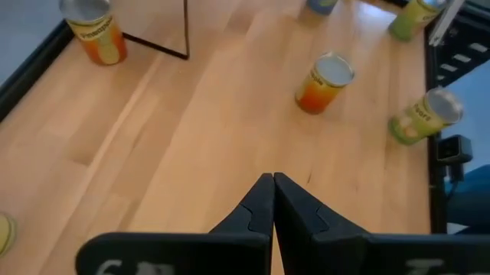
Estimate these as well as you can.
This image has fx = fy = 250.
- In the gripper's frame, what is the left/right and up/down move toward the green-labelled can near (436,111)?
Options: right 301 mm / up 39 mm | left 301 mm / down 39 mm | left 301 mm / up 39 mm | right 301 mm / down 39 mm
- right 301 mm / down 39 mm
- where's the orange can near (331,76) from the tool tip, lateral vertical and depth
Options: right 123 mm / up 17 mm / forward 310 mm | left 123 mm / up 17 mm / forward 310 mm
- right 123 mm / up 17 mm / forward 310 mm
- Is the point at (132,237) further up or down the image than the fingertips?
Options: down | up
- down
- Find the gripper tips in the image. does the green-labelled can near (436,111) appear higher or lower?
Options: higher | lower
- higher
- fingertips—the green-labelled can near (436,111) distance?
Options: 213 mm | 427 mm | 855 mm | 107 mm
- 427 mm
